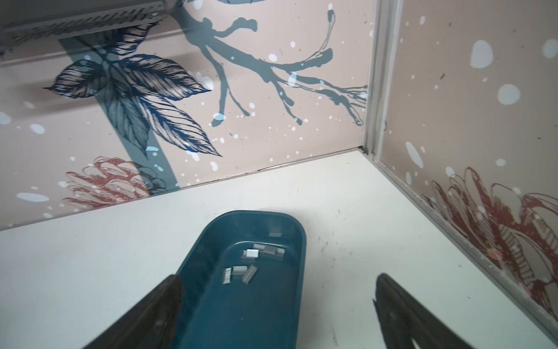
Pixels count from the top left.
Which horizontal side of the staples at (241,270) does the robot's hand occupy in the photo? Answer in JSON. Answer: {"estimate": "right"}
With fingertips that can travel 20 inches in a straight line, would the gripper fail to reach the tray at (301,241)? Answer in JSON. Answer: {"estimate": false}
